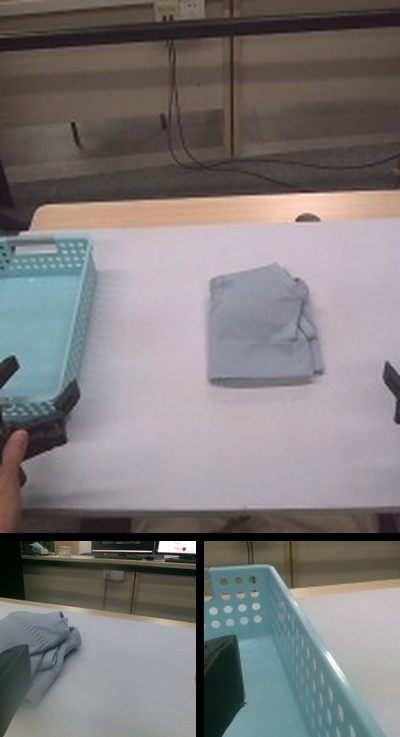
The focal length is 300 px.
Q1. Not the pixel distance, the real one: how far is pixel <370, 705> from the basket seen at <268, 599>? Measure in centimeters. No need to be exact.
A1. 17 cm

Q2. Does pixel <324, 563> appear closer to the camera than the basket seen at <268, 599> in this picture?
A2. no

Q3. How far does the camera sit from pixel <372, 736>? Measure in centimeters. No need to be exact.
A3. 12 cm

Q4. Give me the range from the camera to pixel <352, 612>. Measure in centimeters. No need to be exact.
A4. 43 cm

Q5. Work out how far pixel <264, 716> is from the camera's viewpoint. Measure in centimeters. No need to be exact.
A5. 25 cm

